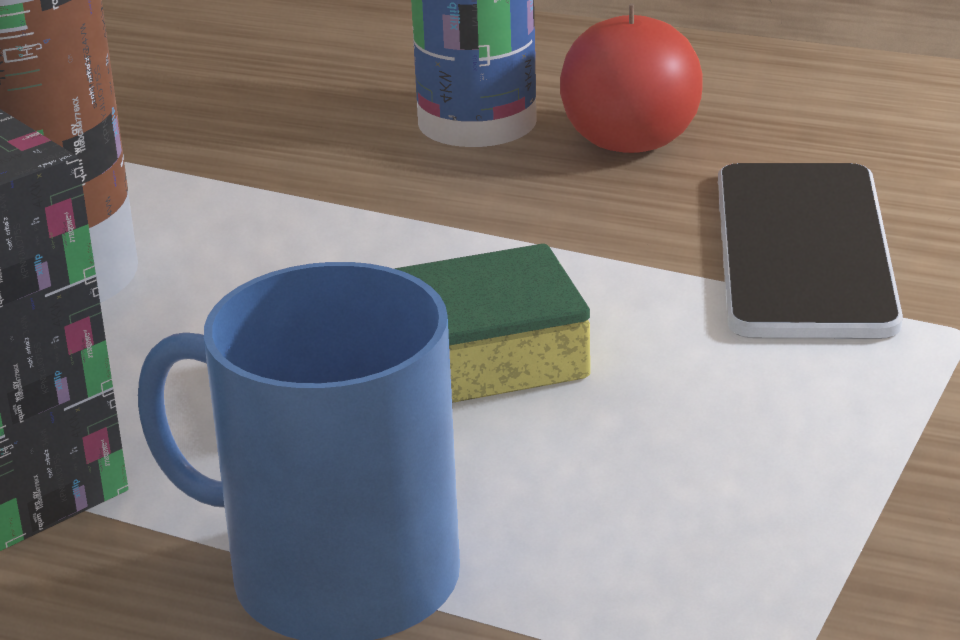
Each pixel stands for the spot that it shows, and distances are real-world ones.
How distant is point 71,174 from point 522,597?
0.229m

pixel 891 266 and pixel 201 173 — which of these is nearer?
pixel 891 266

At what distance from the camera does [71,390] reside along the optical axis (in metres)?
0.791

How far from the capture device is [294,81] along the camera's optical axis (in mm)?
1170

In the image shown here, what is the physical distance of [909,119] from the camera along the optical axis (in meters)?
1.100

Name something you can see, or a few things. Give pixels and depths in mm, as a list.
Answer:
- phone (805, 252): 962 mm

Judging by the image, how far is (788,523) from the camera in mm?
796

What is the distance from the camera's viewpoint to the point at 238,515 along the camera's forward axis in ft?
2.413

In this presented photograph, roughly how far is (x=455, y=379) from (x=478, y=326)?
0.084 ft

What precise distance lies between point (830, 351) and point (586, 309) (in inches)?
4.54

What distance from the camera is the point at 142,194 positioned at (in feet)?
3.461

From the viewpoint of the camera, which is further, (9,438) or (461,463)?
(461,463)

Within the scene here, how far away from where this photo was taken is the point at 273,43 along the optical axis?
121.8cm

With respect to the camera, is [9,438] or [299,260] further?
[299,260]

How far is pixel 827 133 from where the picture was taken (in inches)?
42.86

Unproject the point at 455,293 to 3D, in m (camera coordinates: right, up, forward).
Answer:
(-0.011, 0.012, 0.886)

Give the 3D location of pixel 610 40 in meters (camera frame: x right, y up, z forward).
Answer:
(0.067, 0.143, 1.041)

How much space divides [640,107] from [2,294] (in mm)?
395
